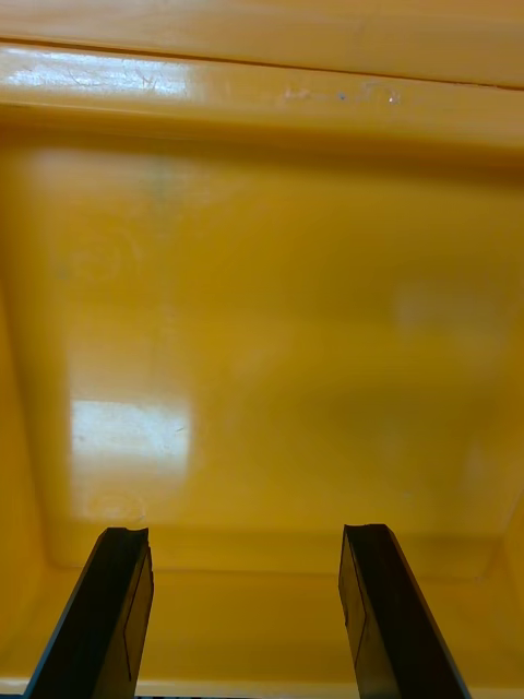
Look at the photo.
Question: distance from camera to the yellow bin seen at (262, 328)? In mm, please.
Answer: 218

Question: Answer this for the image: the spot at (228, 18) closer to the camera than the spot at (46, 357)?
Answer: yep

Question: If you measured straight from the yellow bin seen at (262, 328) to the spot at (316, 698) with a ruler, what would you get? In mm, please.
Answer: 214

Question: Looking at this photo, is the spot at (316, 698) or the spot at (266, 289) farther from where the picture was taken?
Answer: spot at (316, 698)

